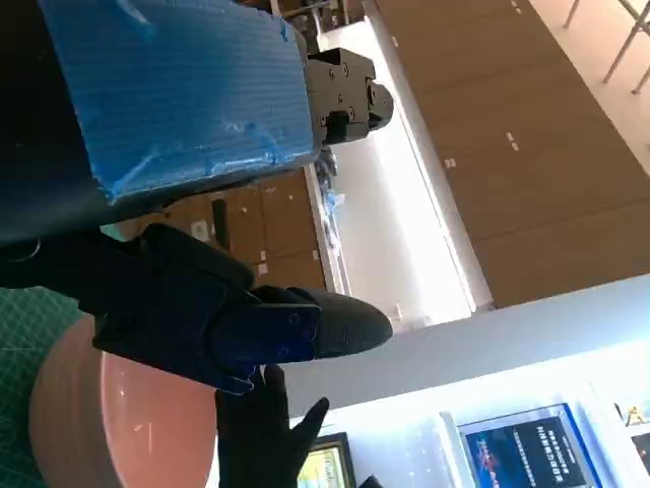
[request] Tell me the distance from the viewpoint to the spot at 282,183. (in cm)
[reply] 223 centimeters.
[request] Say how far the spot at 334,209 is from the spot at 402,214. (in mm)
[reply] 418 millimeters.
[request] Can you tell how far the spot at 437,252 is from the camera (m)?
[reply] 2.23 meters.
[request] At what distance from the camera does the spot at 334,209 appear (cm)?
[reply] 249 centimeters.
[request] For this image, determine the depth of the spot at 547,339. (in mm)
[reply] 995 millimeters.
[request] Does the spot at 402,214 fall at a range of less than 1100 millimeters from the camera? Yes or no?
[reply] No.
